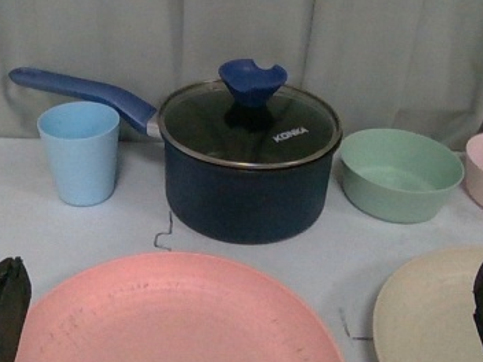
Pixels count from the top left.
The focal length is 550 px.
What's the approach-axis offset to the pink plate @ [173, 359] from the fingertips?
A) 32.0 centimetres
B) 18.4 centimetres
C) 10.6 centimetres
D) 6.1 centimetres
B
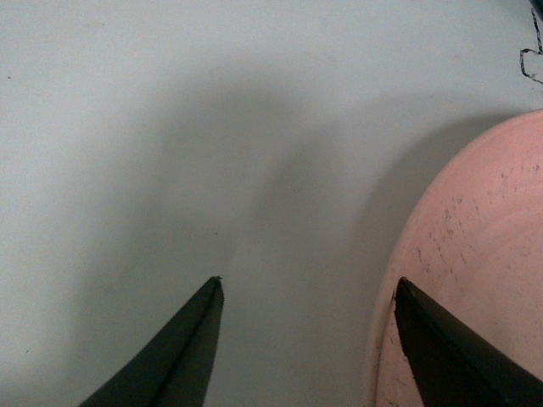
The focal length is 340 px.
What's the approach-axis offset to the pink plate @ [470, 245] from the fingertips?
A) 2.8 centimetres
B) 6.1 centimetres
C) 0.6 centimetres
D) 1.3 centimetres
A
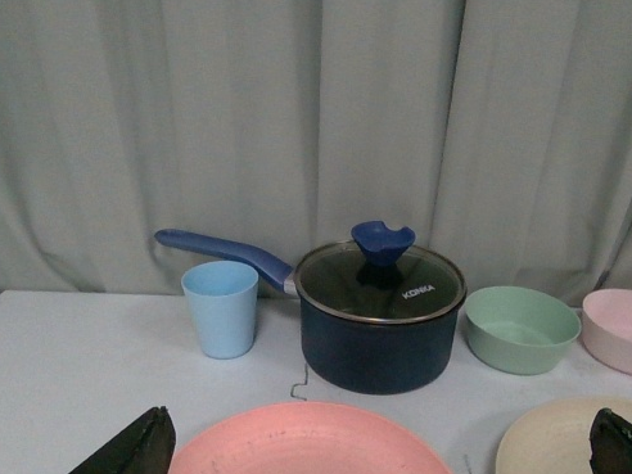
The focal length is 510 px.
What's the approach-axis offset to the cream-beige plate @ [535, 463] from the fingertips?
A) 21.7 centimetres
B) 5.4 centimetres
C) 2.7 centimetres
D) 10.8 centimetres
A
